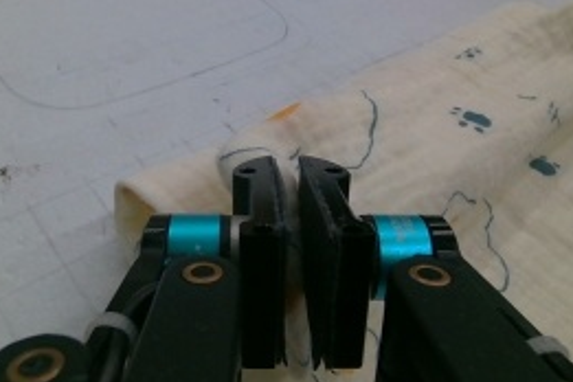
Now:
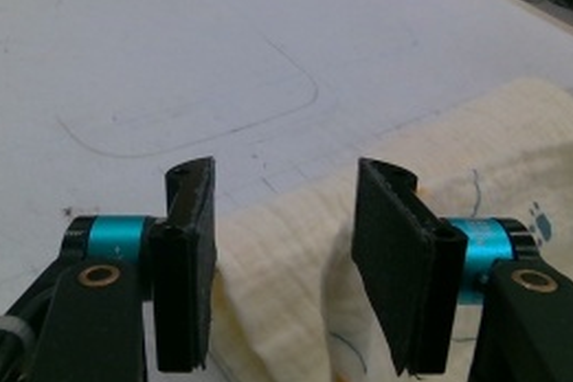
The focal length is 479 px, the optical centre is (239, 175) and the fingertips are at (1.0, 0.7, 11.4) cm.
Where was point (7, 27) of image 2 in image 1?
out of view
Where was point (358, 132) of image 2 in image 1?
[332, 69]
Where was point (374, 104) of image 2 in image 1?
[350, 38]
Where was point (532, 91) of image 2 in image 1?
[523, 15]
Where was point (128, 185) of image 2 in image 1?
[73, 139]
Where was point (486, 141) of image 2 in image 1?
[473, 68]
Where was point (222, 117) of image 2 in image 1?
[182, 61]
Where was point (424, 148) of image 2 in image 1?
[404, 79]
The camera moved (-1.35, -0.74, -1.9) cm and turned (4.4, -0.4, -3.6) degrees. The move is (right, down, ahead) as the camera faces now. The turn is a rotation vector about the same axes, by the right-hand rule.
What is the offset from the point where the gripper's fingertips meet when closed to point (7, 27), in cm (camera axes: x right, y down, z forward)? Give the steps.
Same point in image 1: out of view, so can't triangulate
Depth: about 25.2 cm
Right of the camera = (x - centre x) * depth / focal length = (7 - 239) * 25.2 / 479 = -12.2 cm
Down from the camera = (y - centre y) * depth / focal length = (27 - 175) * 25.2 / 479 = -7.8 cm
From the fingertips = (right, down, depth) - fingertips = (-12.2, -7.8, 25.2) - (1.0, 0.7, 11.4) = (-13.2, -8.5, 13.8) cm
Between the fingers? no
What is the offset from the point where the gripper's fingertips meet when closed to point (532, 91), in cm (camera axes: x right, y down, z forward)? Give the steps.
Same point in image 1: (523, 15)
Lens distortion: small
Corrected for the turn = (523, 15) rotated by (-4.4, 0.4, 3.6) degrees = (530, 72)
Shift in y = 72 - 91 = -19 px
Pixels from centre = 72 - 175 = -103 px
Depth = (focal length * move down - pixels from centre * move ahead) / shift = (479 * (-0.74) - (-103) * (-1.9)) / (-19) = (-354.46 - 195.7) / (-19) = -550.16 / (-19) = 29.0 cm
Right of the camera: about 18.0 cm
Down from the camera: about -5.2 cm
From the fingertips = (right, down, depth) - fingertips = (18.0, -5.2, 29.0) - (1.0, 0.7, 11.4) = (17.0, -5.9, 17.6) cm
Between the fingers? no
